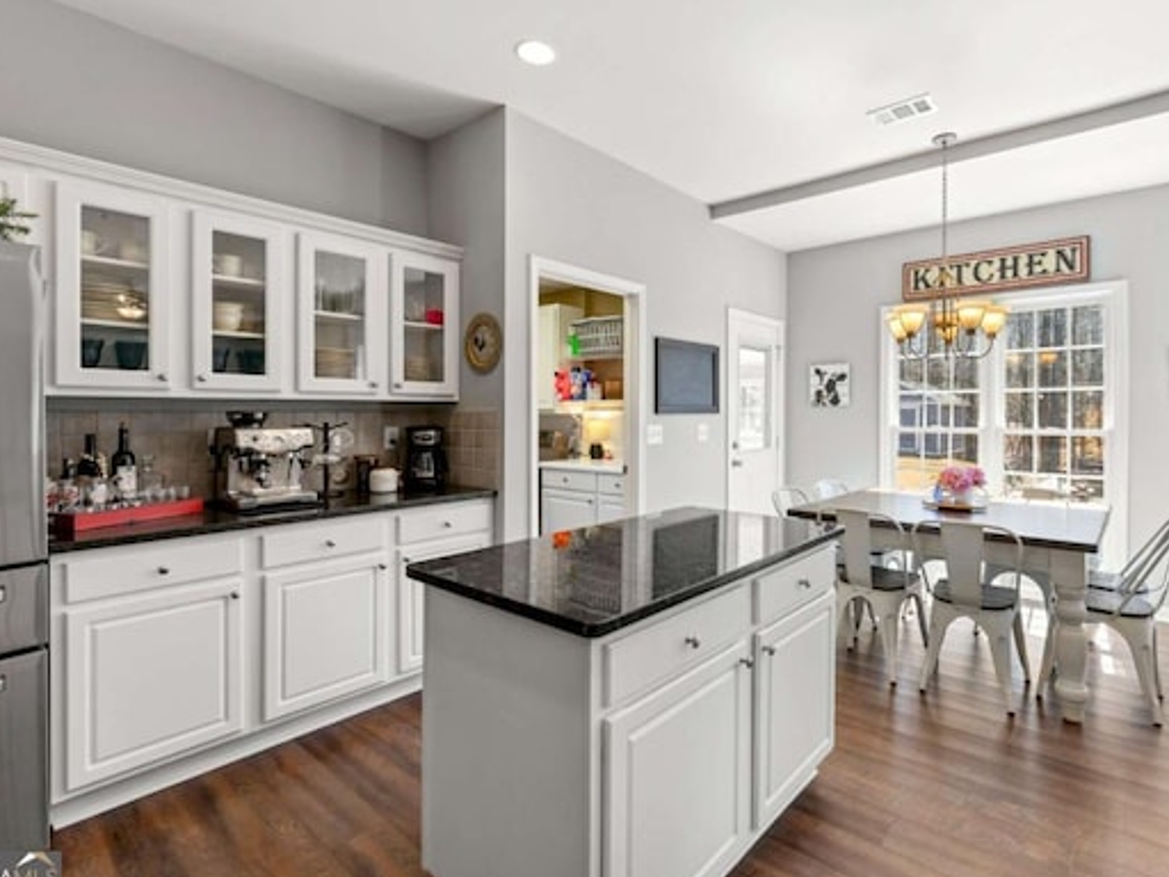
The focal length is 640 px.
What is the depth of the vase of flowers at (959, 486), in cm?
363.9
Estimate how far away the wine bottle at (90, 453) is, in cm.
248.6
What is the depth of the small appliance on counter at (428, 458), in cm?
352.5
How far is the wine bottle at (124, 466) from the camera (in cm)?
257.0
